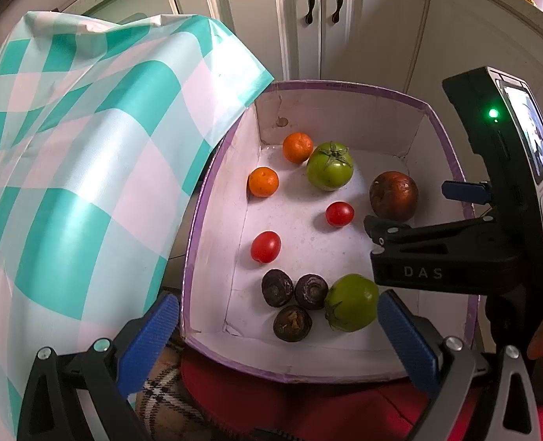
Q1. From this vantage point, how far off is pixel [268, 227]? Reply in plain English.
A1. About 31 cm from the camera.

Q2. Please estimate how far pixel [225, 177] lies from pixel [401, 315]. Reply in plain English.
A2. Roughly 21 cm in a straight line.

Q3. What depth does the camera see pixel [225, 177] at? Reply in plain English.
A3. Roughly 25 cm from the viewpoint.

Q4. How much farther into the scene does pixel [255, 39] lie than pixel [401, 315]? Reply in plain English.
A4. It's 33 cm farther away.

